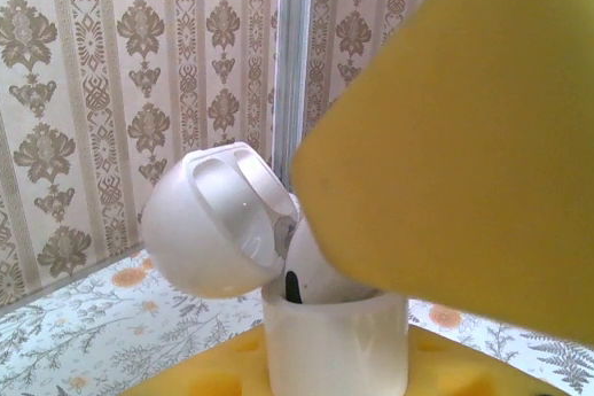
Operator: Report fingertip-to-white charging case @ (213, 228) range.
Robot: 5.2 cm
